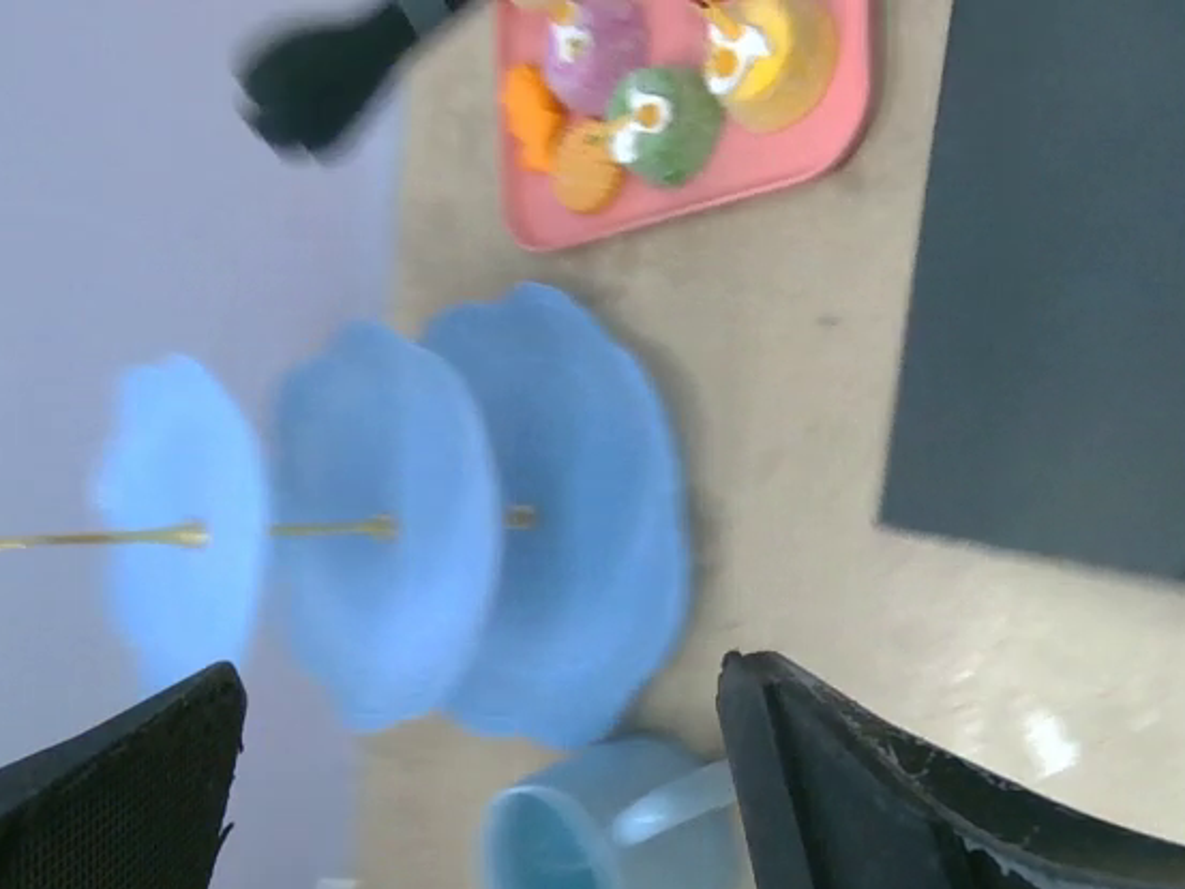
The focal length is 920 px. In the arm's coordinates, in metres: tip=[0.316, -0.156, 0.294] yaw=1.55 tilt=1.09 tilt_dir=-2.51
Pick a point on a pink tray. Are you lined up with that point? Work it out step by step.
Pink tray: pixel (761, 161)
Spot straight below the gripper: (1100, 570)
Gap right in the image ≈ -0.138 m
Gap up in the image ≈ 0.174 m
Image right, in the arm's axes = (cos(yaw), sin(yaw)) = (cos(1.55), sin(1.55)) = (0.021, 1.000)
Image up, in the arm's axes = (-sin(yaw), cos(yaw)) = (-1.000, 0.021)
Move = gap right × image right + gap up × image up = -0.138 × (0.021, 1.000) + 0.174 × (-1.000, 0.021) = (-0.177, -0.134) m
New position = tip + move = (0.316, -0.156) + (-0.177, -0.134) = (0.139, -0.290) m
Length of the move = √((-0.177)² + (-0.134)²) = 0.222 m
Lined up (within 0.02 m)? 0.222 ≥ 0.02, so no
